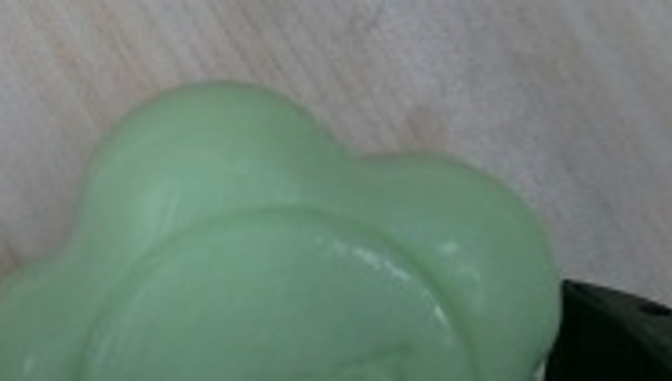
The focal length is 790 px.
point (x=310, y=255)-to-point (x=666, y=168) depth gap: 4.8 centimetres
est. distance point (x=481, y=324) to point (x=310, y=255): 1.8 centimetres
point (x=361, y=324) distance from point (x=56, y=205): 5.0 centimetres
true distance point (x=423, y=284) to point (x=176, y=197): 2.5 centimetres
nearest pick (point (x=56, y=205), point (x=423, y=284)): point (x=423, y=284)
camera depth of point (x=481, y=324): 7.9 centimetres
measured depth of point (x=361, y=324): 7.5 centimetres
